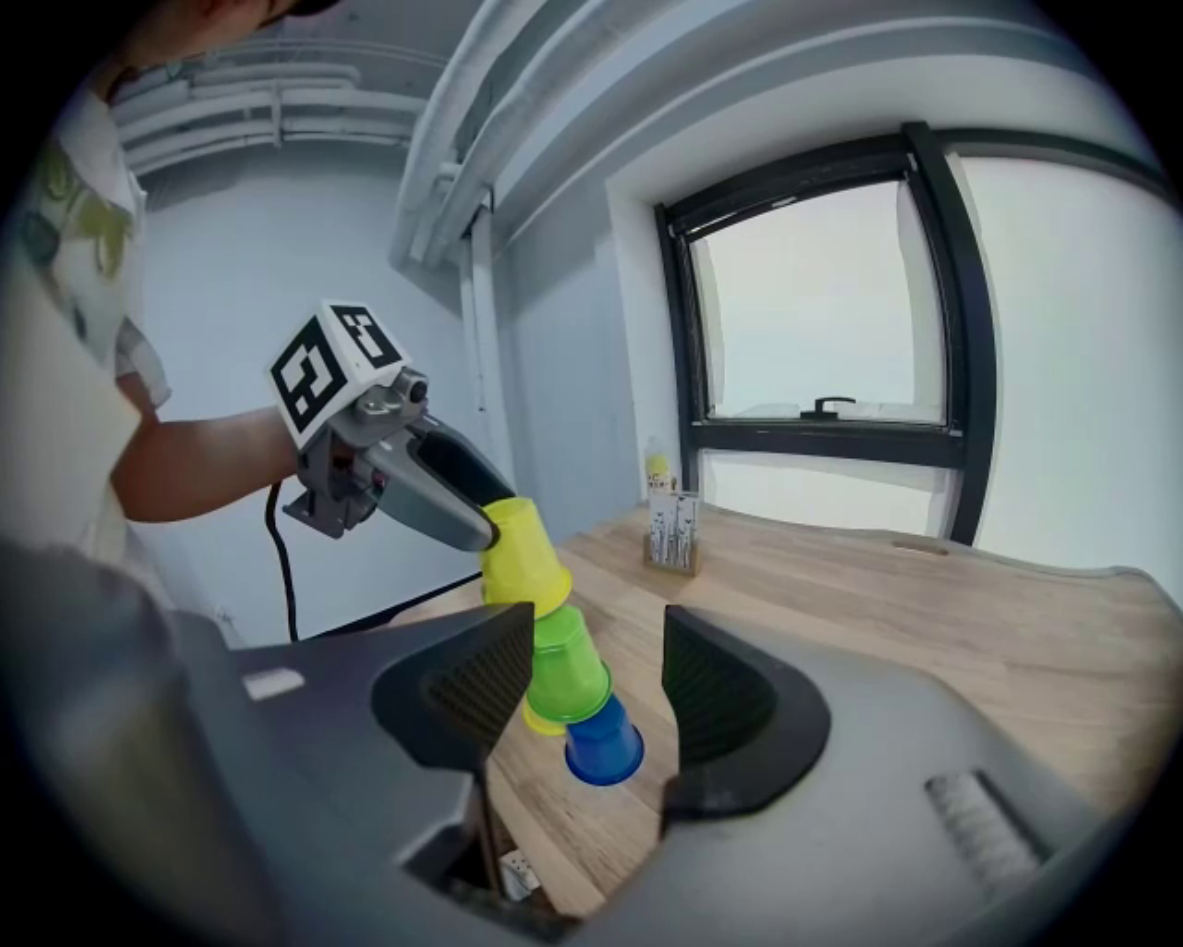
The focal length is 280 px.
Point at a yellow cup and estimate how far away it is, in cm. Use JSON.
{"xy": [524, 570], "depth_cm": 18.5}
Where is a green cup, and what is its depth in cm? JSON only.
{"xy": [573, 681], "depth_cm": 17.1}
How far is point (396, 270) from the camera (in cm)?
114.3
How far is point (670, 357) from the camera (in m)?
0.946
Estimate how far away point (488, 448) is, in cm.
125.9
